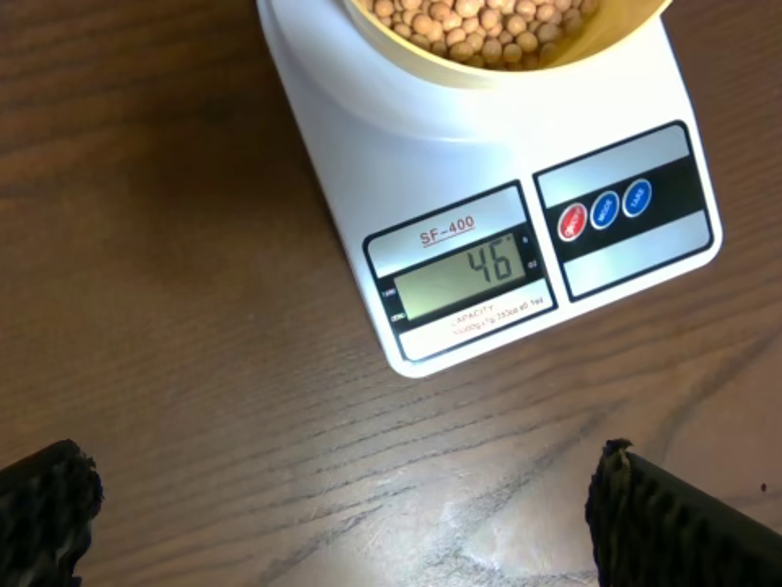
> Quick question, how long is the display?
0.051 m.
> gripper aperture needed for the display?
0.019 m.
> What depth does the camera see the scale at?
0.210 m.
